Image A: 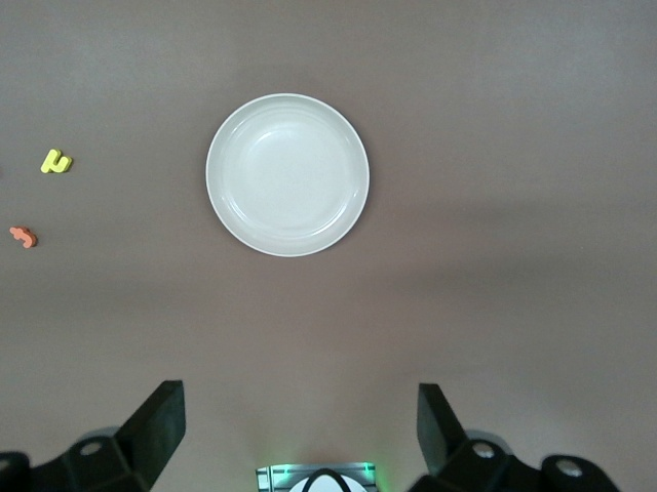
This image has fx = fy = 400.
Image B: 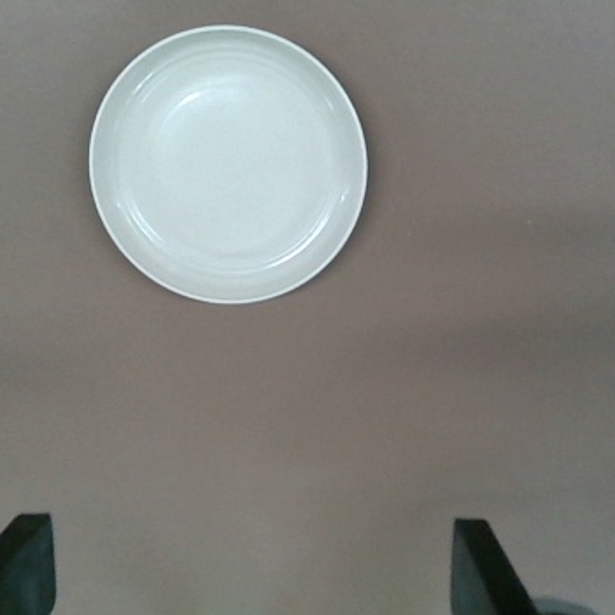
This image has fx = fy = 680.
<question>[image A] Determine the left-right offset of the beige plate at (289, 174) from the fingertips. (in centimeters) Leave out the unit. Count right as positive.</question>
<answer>-3.9</answer>
